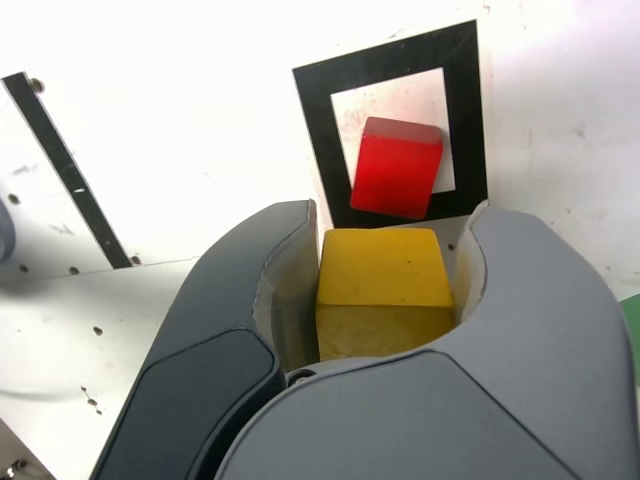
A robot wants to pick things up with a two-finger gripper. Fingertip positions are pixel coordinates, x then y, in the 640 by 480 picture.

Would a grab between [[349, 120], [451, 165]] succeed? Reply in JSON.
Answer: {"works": true}

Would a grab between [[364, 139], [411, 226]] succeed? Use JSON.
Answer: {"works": false, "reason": "finger_hits_object"}

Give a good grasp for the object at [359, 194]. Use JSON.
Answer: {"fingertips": [[340, 152], [449, 170]]}

